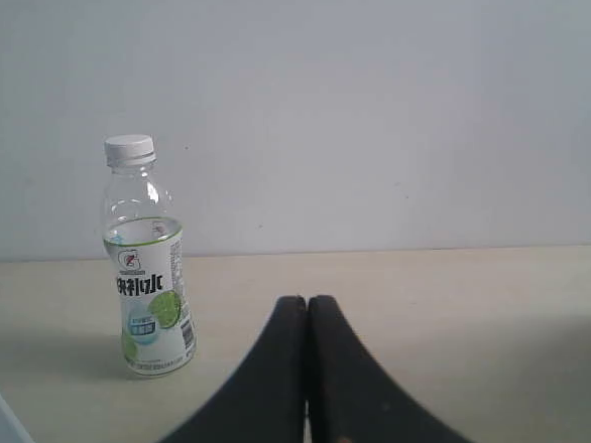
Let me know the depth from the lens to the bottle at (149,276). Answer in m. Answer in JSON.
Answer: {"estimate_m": 0.434}
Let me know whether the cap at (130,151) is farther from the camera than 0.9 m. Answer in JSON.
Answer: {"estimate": false}
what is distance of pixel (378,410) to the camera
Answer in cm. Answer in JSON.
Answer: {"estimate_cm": 7.0}
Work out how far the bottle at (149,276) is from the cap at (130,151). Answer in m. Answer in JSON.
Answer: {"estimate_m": 0.108}
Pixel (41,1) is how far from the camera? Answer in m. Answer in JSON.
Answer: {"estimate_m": 0.613}
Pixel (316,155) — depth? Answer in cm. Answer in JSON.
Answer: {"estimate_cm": 67.3}
